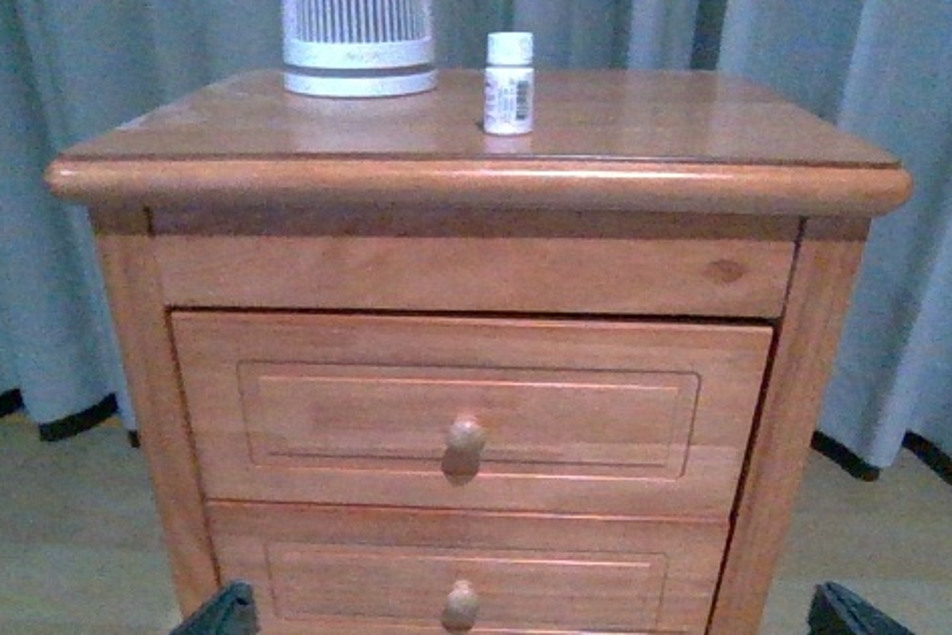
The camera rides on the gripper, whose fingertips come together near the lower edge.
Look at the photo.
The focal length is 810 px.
Operator: lateral offset of the drawer at (396, 412) from the gripper fingers? Tell me briefly.
Robot: Looks like 2.1 inches to the left.
Operator: how far ahead along the gripper direction is the drawer at (396, 412)
Tell me briefly.
Robot: 15.5 inches along the approach axis.
